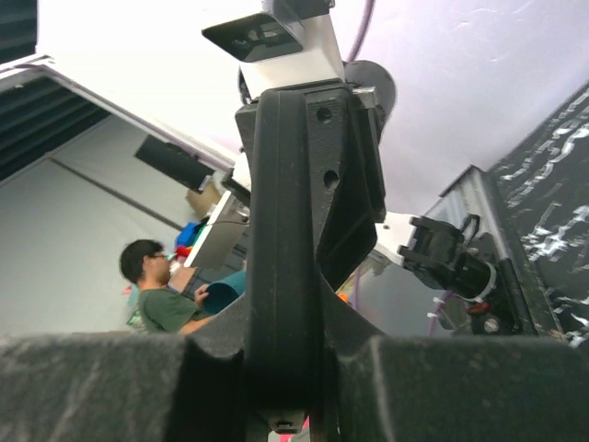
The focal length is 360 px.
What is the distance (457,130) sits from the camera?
70.5 cm

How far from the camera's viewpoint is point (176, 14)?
686 millimetres

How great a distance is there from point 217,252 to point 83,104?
310.7 centimetres

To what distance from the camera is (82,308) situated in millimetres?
2635

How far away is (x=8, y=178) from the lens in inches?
117.47

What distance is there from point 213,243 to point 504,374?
3.492 ft

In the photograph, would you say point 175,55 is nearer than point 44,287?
Yes

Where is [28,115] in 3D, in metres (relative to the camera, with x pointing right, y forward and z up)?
(-2.126, 2.839, 0.868)

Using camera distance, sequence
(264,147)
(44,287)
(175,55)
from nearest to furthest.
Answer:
(264,147) → (175,55) → (44,287)

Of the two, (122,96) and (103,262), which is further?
(103,262)

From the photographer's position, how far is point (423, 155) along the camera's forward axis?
753 mm

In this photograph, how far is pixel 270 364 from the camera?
0.06 meters

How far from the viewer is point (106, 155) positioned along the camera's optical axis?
3437mm

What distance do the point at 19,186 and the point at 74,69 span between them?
2.84 metres

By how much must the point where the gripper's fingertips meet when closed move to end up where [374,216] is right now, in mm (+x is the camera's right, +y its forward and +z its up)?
(48, 65, 24)

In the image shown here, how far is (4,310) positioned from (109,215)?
1.01 metres

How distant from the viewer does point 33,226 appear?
284.4cm

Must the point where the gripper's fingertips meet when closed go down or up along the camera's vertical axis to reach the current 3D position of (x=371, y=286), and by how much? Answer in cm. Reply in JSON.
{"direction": "down", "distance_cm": 13.7}

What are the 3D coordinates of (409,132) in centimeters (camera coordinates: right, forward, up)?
(23.1, 73.0, 18.7)

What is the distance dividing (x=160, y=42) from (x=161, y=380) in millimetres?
836

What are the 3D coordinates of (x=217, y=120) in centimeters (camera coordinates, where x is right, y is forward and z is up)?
(-17.3, 80.7, 23.4)

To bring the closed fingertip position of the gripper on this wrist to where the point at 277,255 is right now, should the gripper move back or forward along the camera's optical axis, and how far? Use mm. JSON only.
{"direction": "back", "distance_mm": 83}

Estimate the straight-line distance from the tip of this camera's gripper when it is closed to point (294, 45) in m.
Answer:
0.13

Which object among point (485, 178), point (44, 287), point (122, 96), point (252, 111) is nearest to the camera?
point (252, 111)

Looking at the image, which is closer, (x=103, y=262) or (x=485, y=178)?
(x=485, y=178)

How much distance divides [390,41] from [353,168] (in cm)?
55.5

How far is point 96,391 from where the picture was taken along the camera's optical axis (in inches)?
1.21
